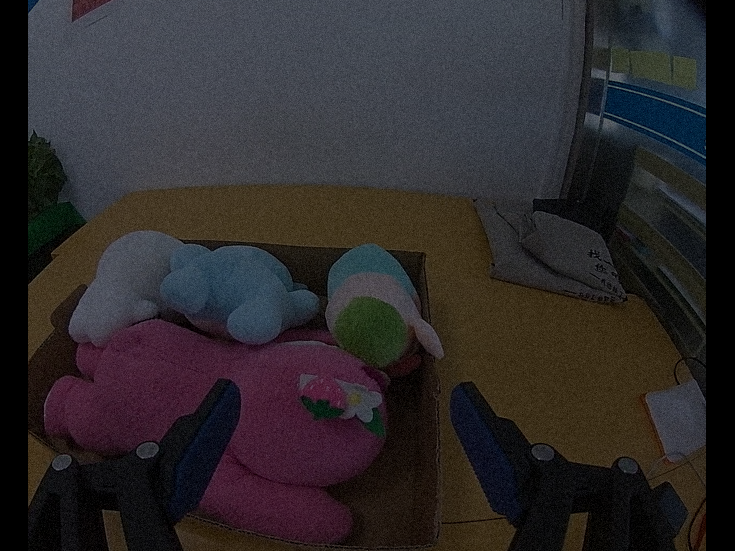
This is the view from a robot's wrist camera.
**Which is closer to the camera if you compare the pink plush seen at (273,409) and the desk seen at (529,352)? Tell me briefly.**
It looks like the pink plush is nearer.

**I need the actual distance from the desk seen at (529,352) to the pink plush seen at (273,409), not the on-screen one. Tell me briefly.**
I get 36 cm.

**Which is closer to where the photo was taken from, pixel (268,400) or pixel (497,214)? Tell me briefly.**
Pixel (268,400) is closest.

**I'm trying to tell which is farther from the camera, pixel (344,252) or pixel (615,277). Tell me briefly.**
I'd go with pixel (615,277).

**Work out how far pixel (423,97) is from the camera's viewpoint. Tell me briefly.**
Looks like 74 cm.

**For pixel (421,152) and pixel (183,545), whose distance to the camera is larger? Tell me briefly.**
The more distant is pixel (421,152).

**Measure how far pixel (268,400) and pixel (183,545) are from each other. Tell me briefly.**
Straight line: 18 cm.

